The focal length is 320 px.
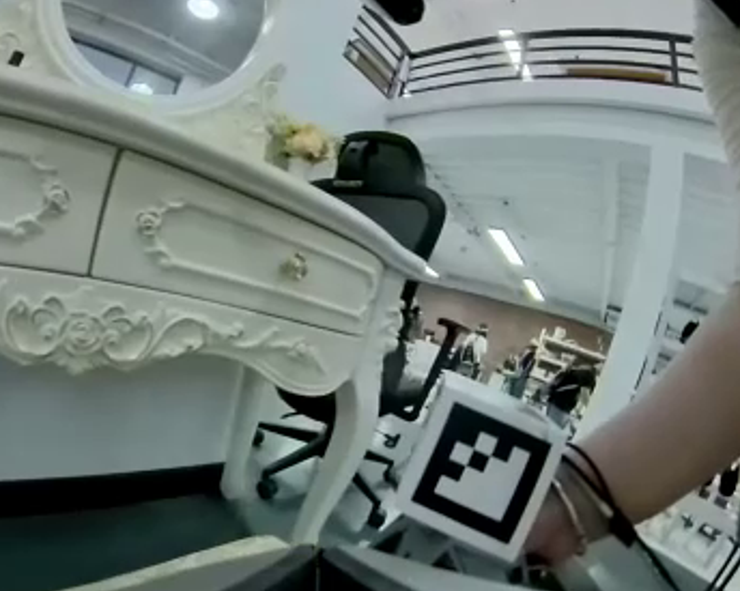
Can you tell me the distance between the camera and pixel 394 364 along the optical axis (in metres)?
0.888

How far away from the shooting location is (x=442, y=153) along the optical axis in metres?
3.247

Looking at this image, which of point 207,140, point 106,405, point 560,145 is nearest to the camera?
point 207,140

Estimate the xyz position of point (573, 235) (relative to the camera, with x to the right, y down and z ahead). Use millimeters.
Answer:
(2566, -859, 3985)

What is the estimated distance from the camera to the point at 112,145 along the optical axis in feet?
0.758

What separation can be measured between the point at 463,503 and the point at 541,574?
3.21 inches

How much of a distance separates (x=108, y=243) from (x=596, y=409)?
2.214 meters

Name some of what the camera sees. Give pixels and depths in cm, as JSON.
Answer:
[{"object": "white carved dressing table", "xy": [44, 256], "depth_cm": 19.8}]

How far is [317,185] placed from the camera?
3.123 feet

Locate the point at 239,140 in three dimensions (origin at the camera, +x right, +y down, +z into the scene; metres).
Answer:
(-0.275, -0.357, 0.689)

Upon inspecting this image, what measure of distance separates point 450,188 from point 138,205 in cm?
433.3

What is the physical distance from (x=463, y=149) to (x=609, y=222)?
1716 mm

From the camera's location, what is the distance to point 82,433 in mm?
505

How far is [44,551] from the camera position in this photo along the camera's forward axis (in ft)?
1.059

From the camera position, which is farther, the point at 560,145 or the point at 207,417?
the point at 560,145

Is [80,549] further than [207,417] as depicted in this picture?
No

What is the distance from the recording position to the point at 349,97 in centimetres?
281.9

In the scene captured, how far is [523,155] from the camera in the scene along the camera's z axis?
2.778 meters
